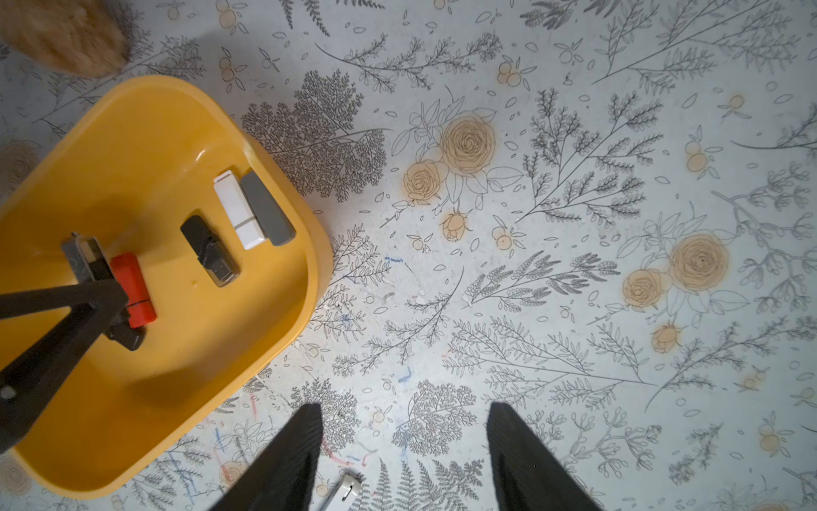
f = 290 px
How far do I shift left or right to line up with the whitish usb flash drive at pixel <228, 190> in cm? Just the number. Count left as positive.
+13.4
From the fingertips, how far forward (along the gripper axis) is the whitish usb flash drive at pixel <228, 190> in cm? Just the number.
14.7
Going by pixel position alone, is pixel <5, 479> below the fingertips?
yes
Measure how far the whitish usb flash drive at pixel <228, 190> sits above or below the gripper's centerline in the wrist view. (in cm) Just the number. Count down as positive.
-3.3
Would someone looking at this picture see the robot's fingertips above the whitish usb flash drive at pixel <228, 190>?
no
